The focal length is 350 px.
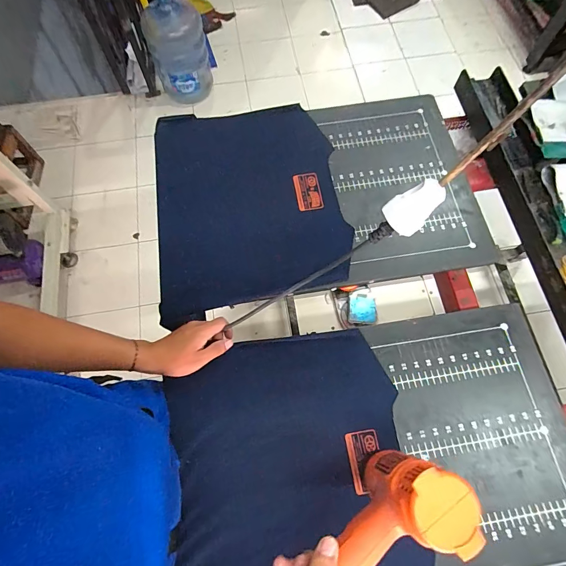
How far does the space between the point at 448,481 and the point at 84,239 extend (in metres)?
1.872

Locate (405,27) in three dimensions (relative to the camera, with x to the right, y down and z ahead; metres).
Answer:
(0.797, -1.666, 2.270)

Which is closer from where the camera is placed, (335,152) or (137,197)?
(335,152)

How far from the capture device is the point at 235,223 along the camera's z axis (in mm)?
691

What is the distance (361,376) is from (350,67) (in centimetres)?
216.3

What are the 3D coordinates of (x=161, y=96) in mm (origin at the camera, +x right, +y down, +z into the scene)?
(-746, -1147, 2146)

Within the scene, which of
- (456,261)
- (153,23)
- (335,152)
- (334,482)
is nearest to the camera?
(334,482)

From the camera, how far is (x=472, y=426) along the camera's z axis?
52.8 centimetres

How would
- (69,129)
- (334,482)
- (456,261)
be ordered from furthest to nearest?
(69,129)
(456,261)
(334,482)

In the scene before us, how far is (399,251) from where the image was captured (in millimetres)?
632

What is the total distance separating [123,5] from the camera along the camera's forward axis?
213.0 cm

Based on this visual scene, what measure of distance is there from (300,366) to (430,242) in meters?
0.327

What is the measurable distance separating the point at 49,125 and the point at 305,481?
2.480 metres

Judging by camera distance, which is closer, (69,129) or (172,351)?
(172,351)

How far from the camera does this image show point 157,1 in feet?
5.462

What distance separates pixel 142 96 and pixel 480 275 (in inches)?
87.50

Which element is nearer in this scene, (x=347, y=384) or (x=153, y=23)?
(x=347, y=384)

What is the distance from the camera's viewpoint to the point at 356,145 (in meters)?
0.717

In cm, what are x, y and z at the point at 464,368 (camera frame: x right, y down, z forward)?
(28.9, 13.7, 55.7)

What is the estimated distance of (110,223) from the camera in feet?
5.840

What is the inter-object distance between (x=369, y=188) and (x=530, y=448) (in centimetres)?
50.1

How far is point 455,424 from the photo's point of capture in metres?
0.529

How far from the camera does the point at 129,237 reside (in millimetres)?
1723
